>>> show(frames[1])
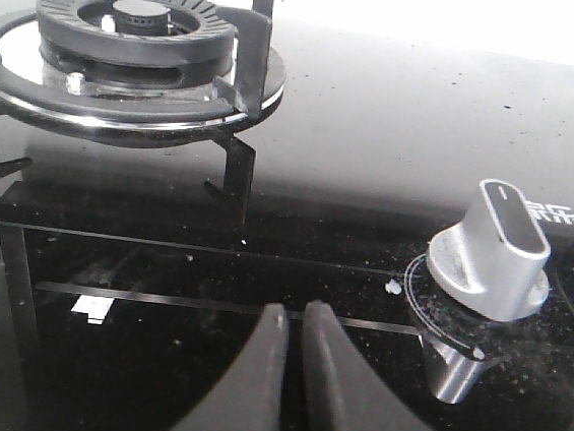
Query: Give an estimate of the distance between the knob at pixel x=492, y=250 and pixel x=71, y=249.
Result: 14.3 cm.
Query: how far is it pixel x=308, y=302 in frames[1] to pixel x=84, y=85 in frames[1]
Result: 17.2 cm.
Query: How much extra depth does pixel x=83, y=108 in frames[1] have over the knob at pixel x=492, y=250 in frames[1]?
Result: 8.2 cm.
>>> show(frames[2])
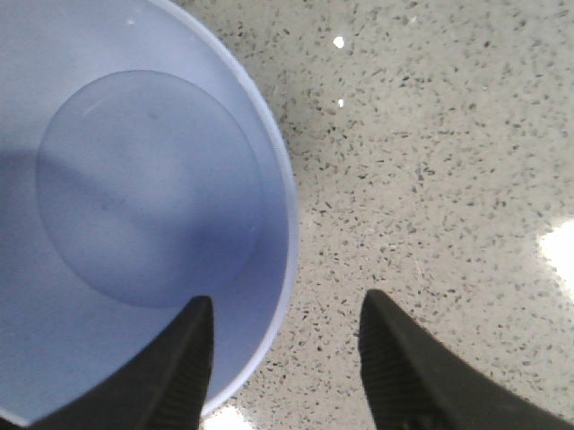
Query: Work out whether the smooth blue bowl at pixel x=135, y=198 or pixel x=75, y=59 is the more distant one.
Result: The smooth blue bowl at pixel x=135, y=198.
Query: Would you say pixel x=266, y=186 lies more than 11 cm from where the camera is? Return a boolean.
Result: True
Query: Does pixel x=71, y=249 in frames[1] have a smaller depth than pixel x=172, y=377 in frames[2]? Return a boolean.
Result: False
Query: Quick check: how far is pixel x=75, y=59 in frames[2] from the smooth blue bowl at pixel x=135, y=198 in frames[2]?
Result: 6.3 cm.
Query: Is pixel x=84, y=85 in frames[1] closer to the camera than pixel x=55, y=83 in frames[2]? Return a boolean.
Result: False
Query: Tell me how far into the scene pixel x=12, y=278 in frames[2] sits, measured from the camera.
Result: 18.5 cm.
